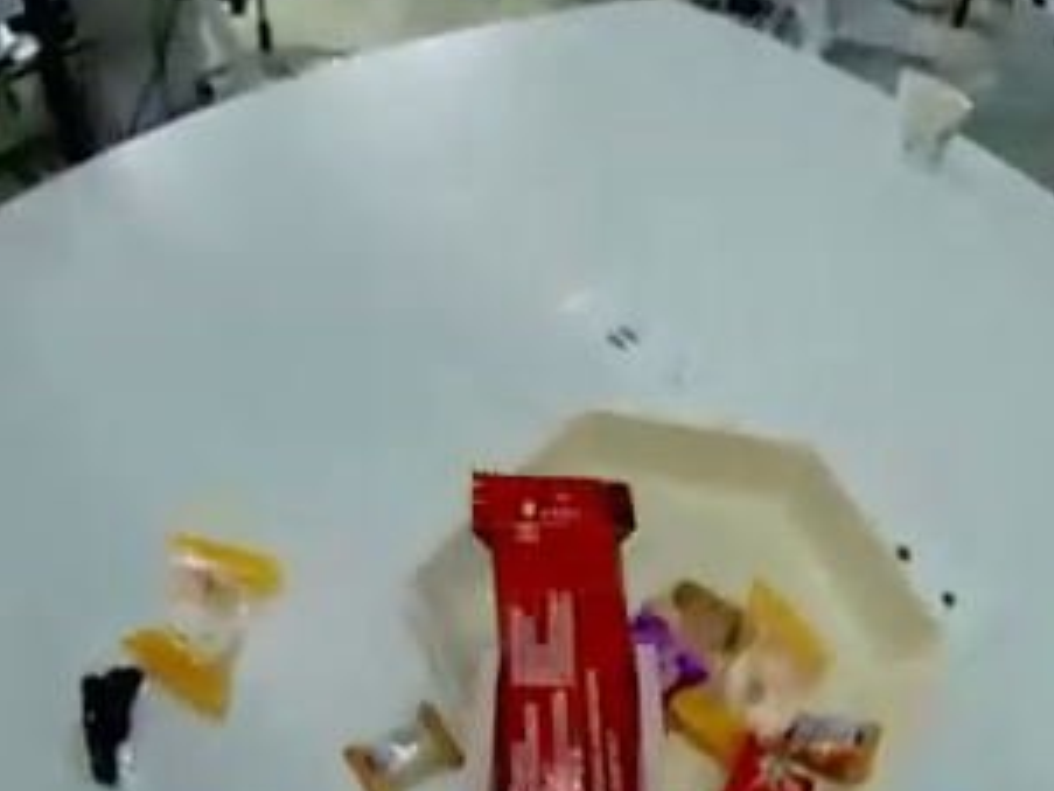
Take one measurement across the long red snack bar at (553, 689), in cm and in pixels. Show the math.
Physical span ≈ 2.4 cm
Edge pixels: (497, 691), (633, 687)
Span in the image = √((633 - 497)² + (691 - 687)²) = 136 px
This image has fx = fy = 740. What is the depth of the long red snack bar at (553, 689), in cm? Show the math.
Depth = focal length × physical span / span in the image = 740 × 2.4 / 136 = 13.1 cm
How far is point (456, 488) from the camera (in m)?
0.350
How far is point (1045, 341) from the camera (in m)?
0.477
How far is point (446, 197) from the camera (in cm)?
50.2
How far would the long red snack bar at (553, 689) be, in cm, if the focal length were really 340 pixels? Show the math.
Depth = focal length × physical span / span in the image = 340 × 2.4 / 136 = 6.0 cm
